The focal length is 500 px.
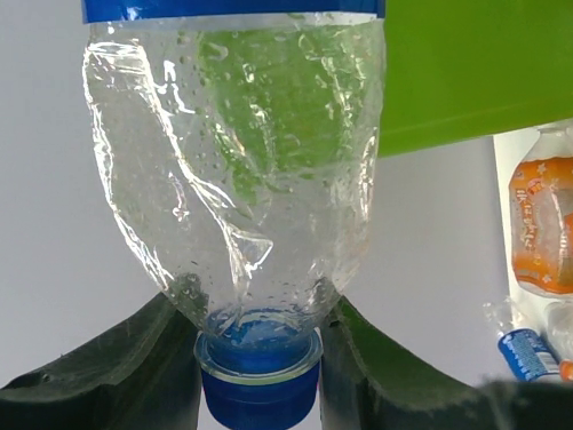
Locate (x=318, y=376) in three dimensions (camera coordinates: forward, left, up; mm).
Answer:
(116, -8, -38)

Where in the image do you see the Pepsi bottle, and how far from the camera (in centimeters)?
(235,180), 8.9 centimeters

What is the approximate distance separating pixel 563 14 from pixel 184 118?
420 millimetres

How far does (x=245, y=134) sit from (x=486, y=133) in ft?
1.455

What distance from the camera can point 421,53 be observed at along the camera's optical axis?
15.89 inches

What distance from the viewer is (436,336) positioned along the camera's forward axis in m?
0.787

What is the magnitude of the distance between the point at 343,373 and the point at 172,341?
37mm

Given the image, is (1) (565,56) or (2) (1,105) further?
(2) (1,105)

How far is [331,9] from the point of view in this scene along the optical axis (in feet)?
0.273

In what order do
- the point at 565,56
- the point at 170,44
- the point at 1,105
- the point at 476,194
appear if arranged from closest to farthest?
the point at 170,44 → the point at 565,56 → the point at 1,105 → the point at 476,194

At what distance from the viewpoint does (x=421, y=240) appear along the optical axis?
777mm

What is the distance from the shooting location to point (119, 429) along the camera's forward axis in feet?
0.221

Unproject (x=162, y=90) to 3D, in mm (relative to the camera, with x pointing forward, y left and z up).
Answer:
(85, 21, 21)

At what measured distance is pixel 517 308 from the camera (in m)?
0.729

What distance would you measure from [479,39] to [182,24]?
1.257ft

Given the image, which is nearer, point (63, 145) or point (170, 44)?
point (170, 44)

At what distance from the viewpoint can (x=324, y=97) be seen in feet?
0.287

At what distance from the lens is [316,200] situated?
9.4 cm
